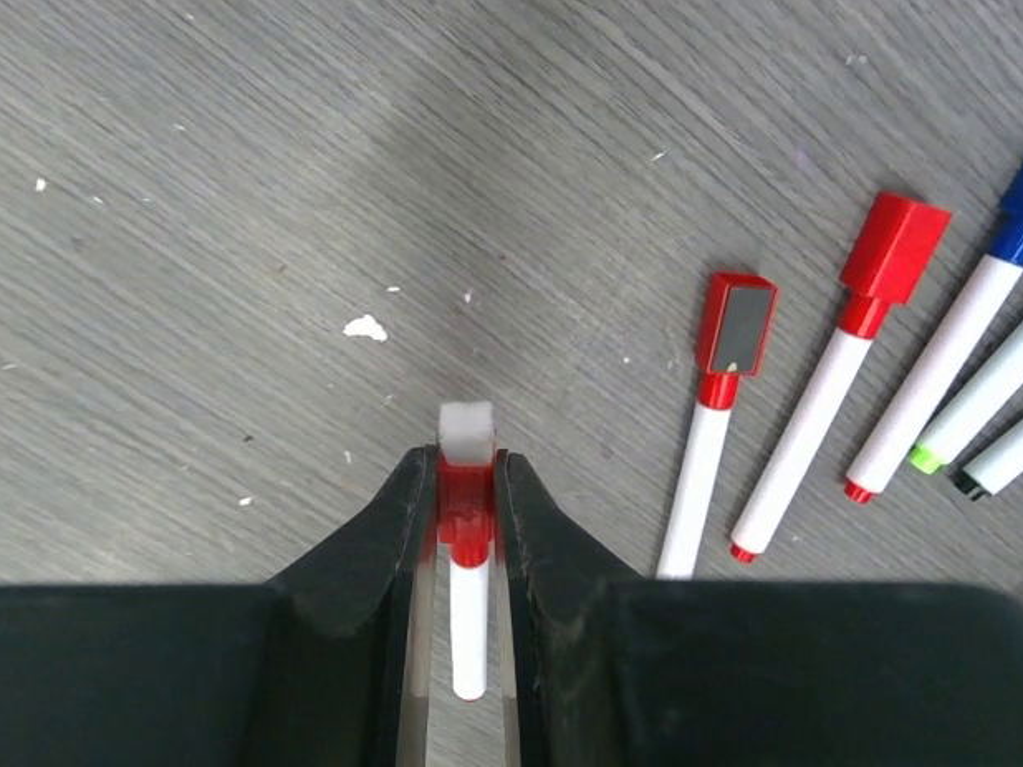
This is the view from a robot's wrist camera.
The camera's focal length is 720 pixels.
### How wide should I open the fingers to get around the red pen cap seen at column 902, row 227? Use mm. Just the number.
16

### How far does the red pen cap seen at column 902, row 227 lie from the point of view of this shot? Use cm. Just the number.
16.3

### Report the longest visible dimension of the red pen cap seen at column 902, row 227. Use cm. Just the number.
3.2

